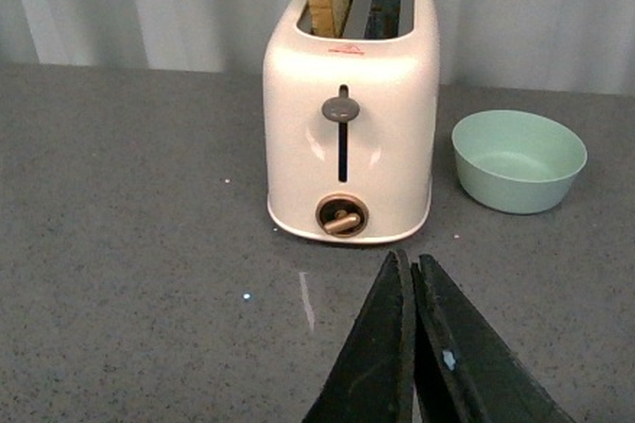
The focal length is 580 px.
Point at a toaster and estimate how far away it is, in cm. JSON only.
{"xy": [349, 99], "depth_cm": 37.1}
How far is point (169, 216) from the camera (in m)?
0.493
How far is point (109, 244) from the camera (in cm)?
46.2
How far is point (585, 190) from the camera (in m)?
0.540
